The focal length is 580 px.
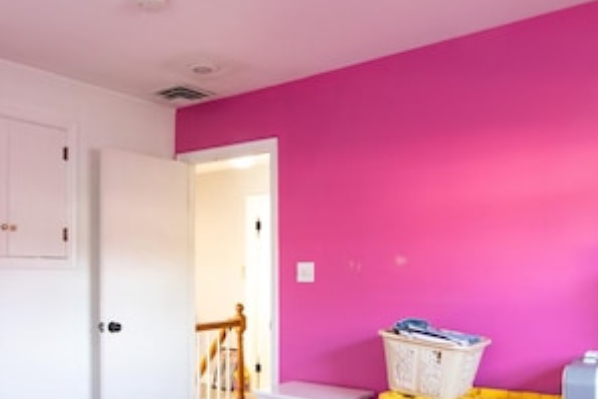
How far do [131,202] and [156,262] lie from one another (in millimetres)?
430

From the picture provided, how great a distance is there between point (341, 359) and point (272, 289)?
634 millimetres

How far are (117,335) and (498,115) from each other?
2449 millimetres

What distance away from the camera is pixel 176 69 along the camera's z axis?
11.2ft

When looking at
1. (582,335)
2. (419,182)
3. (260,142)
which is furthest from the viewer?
(260,142)

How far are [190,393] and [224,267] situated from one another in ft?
6.21

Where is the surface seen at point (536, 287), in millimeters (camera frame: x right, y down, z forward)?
(1088, 420, 2752)

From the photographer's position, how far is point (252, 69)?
11.4ft

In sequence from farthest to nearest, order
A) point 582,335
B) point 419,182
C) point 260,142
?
point 260,142 > point 419,182 > point 582,335

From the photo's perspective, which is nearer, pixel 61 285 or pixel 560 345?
pixel 560 345

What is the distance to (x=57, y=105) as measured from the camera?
11.4ft

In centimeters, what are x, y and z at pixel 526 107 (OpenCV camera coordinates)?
(105, -41, 289)

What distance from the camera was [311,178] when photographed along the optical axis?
11.6 feet

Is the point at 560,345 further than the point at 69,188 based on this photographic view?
No

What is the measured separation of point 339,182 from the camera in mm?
3437

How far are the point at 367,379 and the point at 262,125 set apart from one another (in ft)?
5.61

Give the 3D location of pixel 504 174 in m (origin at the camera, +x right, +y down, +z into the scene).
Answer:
(0.97, -0.10, 2.91)

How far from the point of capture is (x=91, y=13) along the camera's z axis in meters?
2.68

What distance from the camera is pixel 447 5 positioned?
2.75 meters

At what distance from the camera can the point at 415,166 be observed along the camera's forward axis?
3179mm

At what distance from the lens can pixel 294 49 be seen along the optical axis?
319cm

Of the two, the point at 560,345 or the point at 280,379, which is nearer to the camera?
the point at 560,345

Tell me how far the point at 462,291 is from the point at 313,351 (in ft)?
3.20
